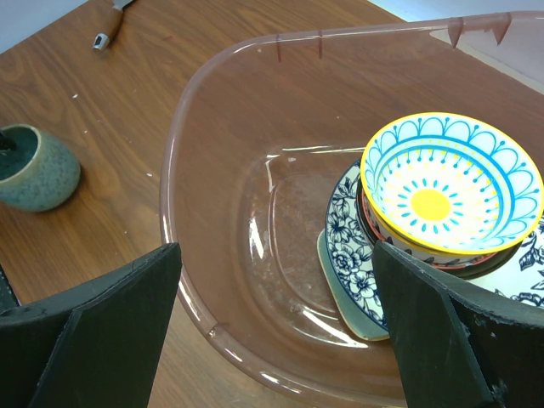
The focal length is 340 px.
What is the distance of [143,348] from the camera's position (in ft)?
0.357

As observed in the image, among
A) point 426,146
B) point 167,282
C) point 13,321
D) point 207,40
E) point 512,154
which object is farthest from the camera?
point 207,40

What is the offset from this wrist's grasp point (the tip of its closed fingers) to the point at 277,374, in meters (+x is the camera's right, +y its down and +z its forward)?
(0.001, 0.085, 0.058)

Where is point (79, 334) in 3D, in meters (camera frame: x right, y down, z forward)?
(-0.045, 0.028, 0.075)

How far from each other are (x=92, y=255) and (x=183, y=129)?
0.801ft

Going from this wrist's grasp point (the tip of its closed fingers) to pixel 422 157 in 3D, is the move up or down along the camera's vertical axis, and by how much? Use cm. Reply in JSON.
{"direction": "up", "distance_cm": 6.2}

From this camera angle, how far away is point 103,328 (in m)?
0.085

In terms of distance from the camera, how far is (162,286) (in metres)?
0.127

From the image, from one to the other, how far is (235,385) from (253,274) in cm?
11.9

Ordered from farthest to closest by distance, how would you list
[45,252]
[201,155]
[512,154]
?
1. [45,252]
2. [201,155]
3. [512,154]

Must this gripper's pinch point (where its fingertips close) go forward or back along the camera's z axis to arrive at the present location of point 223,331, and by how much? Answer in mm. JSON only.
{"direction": "forward", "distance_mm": 73}

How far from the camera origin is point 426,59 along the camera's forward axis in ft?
1.130

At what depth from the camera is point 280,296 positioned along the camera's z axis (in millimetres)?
383

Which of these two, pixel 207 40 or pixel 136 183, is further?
pixel 207 40

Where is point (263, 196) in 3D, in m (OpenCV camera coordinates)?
(-0.019, -0.016, 0.439)

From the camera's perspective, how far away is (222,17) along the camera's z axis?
60.1 centimetres

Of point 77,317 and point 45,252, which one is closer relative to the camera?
point 77,317

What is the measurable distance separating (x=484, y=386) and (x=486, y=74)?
0.385 metres

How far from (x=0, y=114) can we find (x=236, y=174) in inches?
17.60

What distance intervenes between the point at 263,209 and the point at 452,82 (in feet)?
0.867

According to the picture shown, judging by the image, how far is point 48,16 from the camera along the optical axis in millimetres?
662

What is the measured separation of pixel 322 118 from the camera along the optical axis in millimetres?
434

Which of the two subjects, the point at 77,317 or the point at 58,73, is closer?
the point at 77,317

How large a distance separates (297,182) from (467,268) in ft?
0.805

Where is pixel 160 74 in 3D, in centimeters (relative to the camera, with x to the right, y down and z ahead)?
(-19.9, -22.7, 55.8)

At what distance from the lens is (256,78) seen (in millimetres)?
355

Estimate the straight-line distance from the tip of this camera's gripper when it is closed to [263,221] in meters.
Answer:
0.276
